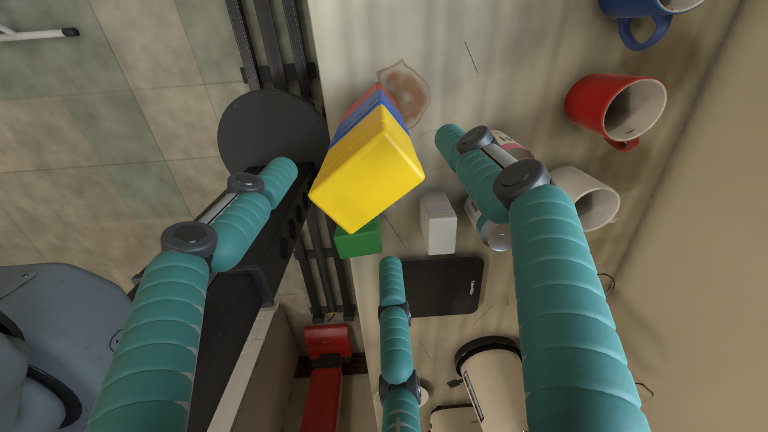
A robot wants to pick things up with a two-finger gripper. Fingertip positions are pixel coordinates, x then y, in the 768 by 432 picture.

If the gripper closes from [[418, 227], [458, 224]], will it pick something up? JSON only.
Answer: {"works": true}

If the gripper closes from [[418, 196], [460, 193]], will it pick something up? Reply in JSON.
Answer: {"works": false, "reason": "misses"}

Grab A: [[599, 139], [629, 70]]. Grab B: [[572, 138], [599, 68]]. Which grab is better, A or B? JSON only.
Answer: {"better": "A", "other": "slips"}

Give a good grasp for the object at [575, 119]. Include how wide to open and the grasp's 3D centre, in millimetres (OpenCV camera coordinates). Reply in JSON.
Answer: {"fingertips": [[597, 138], [638, 71]], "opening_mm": 90, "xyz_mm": [320, -150, 395]}

